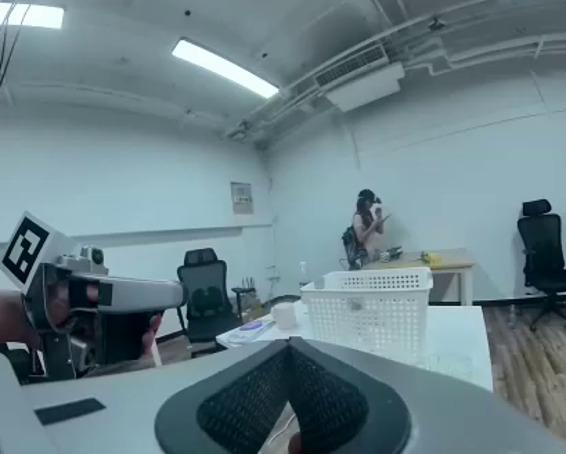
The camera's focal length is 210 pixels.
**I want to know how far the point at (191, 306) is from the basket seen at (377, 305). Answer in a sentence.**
The straight-line distance between the point at (191, 306) and the basket seen at (377, 305) is 2.00 m.

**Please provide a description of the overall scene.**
The photo shows a room with pale walls, a wood-patterned floor and exposed ducts and pipes on the ceiling, seen from above a dark-jawed gripper. A white table in front holds a perforated plastic basket and a cup, while a second hand-held device with a square black-and-white marker appears at the left. In the background, a person wearing headgear stands beside another table, and there are dark office chairs on either side of the room.

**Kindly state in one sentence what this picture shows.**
The picture shows a gripper facing a white table with a plastic basket on it, in a room where a person stands near another table in the background.

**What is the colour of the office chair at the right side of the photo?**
The office chair at the right is black.

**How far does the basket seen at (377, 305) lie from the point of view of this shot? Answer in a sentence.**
The range from the camera to the basket seen at (377, 305) is 0.46 m.

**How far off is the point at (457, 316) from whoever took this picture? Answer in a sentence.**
The depth of the point at (457, 316) is 0.60 m.

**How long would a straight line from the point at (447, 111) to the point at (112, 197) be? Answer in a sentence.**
The distance separating the point at (447, 111) and the point at (112, 197) is roughly 4.22 m.

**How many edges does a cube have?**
Twelve edges.

